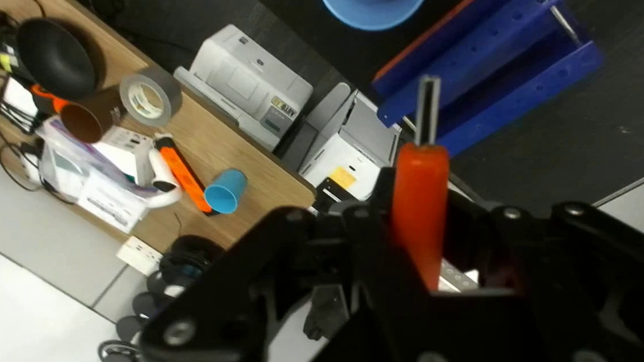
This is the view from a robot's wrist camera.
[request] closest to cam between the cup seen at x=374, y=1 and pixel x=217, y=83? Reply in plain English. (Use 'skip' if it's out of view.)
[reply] That would be the cup seen at x=374, y=1.
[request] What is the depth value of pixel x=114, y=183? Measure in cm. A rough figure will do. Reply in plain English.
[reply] It's 106 centimetres away.
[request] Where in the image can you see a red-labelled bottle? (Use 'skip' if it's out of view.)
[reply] skip
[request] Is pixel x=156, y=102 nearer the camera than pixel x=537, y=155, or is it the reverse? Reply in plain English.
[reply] That would be pixel x=537, y=155.
